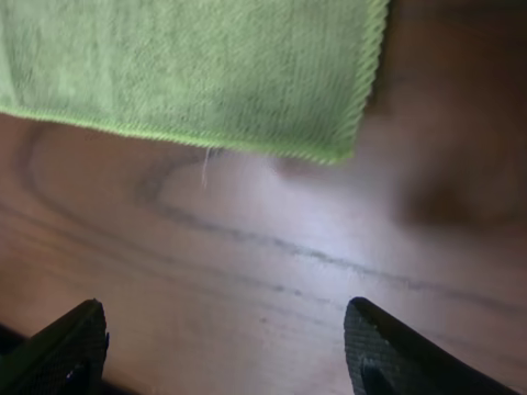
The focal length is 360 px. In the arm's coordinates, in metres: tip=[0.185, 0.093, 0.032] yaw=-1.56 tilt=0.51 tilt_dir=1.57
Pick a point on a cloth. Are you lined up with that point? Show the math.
Cloth: pixel (208, 72)
Spot straight below the gripper: (283, 243)
Error right in the picture ≈ -0.029 m
Error up in the picture ≈ 0.059 m
Picture right, in the arm's axes = (cos(yaw), sin(yaw)) = (cos(-1.56), sin(-1.56)) = (0.011, -1.000)
Picture up, in the arm's axes = (-sin(yaw), cos(yaw)) = (1.000, 0.011)
Move = error right * picture right + error up * picture up = -0.029 * (0.011, -1.000) + 0.059 * (1.000, 0.011) = (0.059, 0.030) m
New position = tip + move = (0.185, 0.093) + (0.059, 0.030) = (0.244, 0.123) m
Length of the move = sqrt(0.059^2 + 0.030^2) = 0.066 m
Lined up (within 0.02 m)? 0.066 >= 0.02, so no
